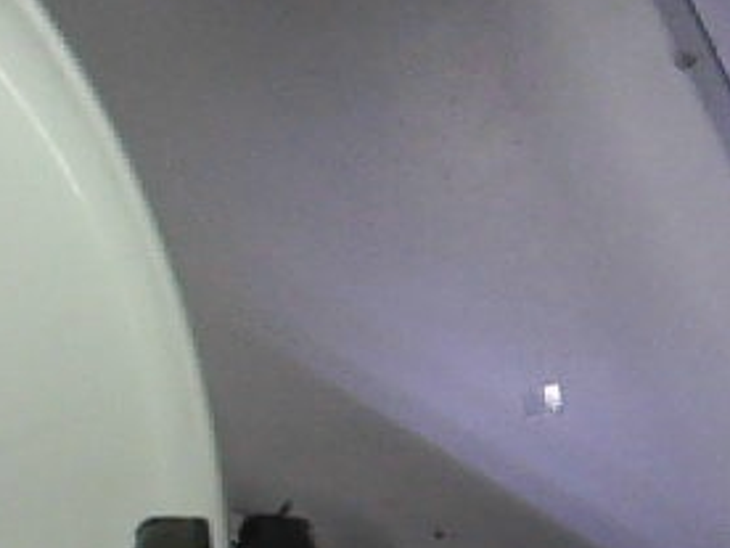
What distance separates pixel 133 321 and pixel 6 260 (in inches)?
0.60

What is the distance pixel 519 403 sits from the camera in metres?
1.094

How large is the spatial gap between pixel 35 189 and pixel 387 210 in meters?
0.971

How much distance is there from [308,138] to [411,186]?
0.317 feet

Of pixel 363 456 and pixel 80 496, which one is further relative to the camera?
pixel 363 456

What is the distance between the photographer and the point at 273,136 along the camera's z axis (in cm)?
111.4

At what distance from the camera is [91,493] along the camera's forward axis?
135 millimetres

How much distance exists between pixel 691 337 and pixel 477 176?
0.713 ft

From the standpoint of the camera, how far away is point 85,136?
14.6 centimetres

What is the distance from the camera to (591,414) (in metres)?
1.091

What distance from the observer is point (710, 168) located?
1119mm

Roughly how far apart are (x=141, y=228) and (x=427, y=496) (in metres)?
0.958

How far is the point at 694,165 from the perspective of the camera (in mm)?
1119

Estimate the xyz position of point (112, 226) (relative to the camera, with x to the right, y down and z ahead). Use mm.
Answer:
(-28, -5, 142)

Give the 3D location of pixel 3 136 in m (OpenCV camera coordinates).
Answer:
(-0.039, -0.015, 0.139)

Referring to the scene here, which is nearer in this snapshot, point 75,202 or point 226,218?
point 75,202

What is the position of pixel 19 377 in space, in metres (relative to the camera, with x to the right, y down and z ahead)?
(-0.037, 0.011, 0.137)

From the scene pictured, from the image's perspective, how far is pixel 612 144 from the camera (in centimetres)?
112.2

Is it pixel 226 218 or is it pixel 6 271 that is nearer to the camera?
pixel 6 271

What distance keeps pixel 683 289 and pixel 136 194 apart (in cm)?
100.0

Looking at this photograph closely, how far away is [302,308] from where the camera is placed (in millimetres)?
1101
